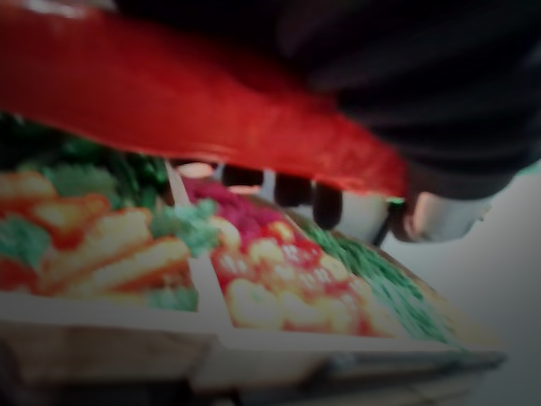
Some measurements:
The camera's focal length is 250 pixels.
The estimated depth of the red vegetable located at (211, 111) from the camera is 7.4 cm.
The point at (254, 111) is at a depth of 7.7 cm.
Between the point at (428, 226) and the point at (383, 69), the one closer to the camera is the point at (383, 69).
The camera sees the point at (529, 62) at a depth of 4.3 cm.
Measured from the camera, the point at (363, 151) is 9.1 cm away.
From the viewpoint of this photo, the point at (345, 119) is 8.4 cm away.
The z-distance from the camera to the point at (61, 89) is 6.2 cm.
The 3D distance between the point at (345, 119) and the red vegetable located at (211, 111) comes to 4.3 cm.
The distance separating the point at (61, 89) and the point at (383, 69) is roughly 7.5 cm.
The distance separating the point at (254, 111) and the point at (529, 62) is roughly 6.1 cm.
